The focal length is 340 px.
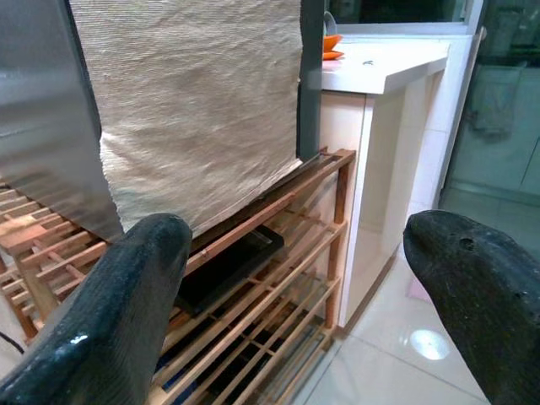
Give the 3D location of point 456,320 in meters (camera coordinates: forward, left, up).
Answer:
(0.080, -0.046, -0.029)

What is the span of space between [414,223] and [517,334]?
0.125 feet

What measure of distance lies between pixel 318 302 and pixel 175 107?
27.88 inches

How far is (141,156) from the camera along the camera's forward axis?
1.088ft

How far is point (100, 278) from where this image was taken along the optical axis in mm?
63

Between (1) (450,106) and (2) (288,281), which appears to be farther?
(1) (450,106)

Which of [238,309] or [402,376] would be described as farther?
[402,376]

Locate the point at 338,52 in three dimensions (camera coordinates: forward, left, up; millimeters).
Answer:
(922, -201, 400)

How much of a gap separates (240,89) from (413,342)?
0.999 meters

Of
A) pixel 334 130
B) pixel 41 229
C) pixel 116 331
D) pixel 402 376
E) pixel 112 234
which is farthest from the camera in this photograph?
pixel 402 376

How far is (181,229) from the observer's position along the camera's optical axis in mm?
97

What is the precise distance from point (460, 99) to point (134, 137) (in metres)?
1.095

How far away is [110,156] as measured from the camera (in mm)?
314

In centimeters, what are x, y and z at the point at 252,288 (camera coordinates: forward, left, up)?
(65.8, 2.6, -17.7)

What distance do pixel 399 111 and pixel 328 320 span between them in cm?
63.1

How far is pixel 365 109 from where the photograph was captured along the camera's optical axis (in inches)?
28.01

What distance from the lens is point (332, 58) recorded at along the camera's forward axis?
2.937 feet

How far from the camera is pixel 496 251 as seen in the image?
0.068 metres

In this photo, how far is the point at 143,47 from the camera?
0.303m

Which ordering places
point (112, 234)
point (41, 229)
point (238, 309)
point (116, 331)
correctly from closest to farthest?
point (116, 331)
point (112, 234)
point (41, 229)
point (238, 309)

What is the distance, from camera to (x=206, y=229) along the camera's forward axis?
1.396ft

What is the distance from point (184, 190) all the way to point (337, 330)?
0.916 m

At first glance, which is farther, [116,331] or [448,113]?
[448,113]
